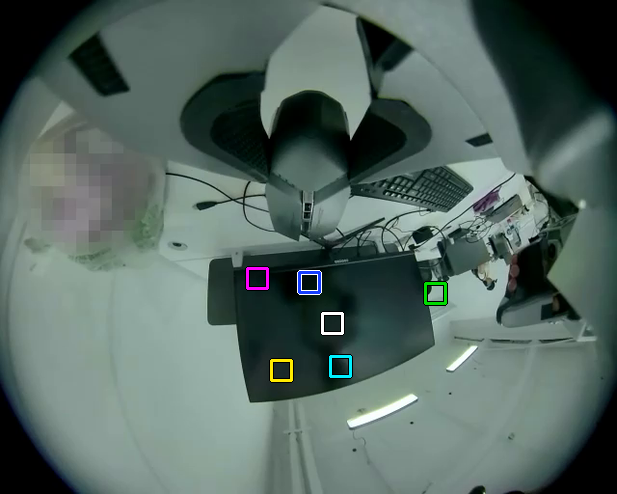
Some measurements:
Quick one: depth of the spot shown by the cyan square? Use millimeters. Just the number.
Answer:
321
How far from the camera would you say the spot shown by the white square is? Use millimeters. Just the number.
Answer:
361
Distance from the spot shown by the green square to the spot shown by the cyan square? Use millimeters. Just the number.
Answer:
5739
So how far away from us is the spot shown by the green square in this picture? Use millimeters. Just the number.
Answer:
3991
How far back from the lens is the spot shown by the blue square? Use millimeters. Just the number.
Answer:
396
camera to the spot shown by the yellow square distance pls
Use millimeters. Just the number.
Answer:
302
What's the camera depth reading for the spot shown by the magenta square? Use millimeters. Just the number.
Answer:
379
